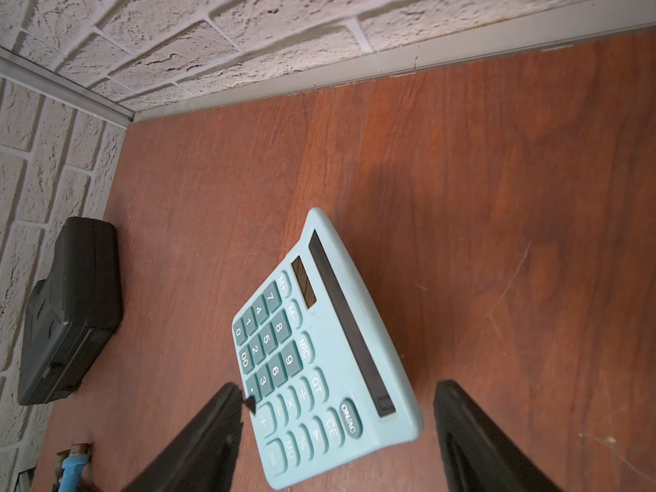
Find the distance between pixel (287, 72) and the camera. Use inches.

Around 11.5 inches.

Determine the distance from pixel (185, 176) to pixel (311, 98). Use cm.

Around 21.9 centimeters.

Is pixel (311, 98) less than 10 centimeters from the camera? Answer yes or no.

No.

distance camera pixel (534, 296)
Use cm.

Around 13.1 centimeters.

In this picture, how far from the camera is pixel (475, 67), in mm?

Around 170 millimeters.

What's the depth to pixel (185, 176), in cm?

Around 38.1 centimeters.

